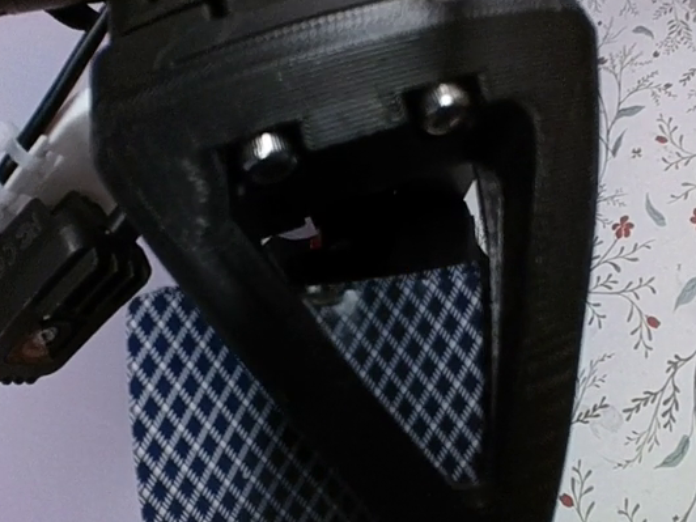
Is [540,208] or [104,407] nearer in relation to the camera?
[540,208]

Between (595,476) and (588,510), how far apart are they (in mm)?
23

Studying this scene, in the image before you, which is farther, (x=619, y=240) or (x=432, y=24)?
(x=619, y=240)

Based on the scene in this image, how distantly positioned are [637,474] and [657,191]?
0.672 feet

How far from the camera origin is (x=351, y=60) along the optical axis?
0.144 ft

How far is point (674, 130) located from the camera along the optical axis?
287 millimetres

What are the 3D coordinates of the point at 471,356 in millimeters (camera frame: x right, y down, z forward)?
(18, 14, 62)

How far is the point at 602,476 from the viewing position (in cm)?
23.3

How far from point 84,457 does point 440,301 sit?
2.050 ft

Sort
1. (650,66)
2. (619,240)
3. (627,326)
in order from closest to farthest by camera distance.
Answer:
(627,326) < (619,240) < (650,66)

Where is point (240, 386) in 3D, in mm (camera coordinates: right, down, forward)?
(-16, 18, 61)

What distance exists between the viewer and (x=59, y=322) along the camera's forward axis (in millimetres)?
100

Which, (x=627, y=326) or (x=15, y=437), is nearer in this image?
(x=627, y=326)

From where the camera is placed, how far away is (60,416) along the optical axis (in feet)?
1.581

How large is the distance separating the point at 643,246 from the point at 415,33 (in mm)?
313

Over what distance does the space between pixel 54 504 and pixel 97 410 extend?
0.152 meters

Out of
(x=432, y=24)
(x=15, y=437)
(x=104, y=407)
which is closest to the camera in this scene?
(x=432, y=24)

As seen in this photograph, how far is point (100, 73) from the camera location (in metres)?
0.045

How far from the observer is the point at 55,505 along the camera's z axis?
44.7cm

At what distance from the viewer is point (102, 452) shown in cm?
51.4

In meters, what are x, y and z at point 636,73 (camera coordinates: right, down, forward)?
(0.266, -0.173, 0.328)

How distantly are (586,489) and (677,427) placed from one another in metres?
0.071

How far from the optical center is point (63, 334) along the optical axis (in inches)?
4.17
